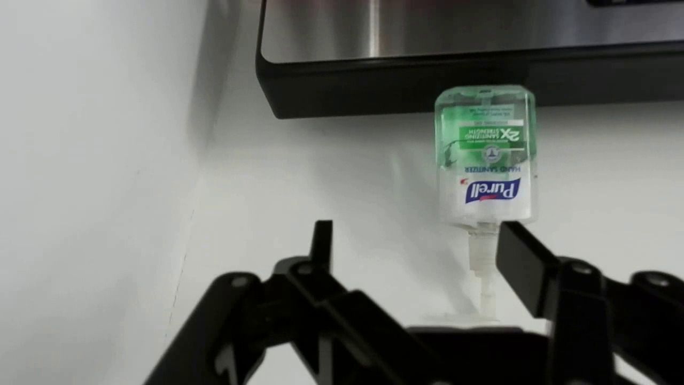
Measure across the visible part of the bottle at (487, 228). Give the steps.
Physical span ≈ 17.7 cm
Edges: (484, 86), (489, 318)
Apparent span = √((489 − 484)² + (318 − 86)²) = 232 px
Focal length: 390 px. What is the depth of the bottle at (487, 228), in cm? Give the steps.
Depth = focal length × physical span ÷ apparent span = 390 × 17.7 ÷ 232 = 29.8 cm
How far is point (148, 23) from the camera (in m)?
0.309
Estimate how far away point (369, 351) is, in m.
0.081
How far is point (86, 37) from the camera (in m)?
0.245
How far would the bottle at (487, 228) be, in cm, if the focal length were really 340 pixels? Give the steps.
Depth = focal length × physical span ÷ apparent span = 340 × 17.7 ÷ 232 = 25.9 cm
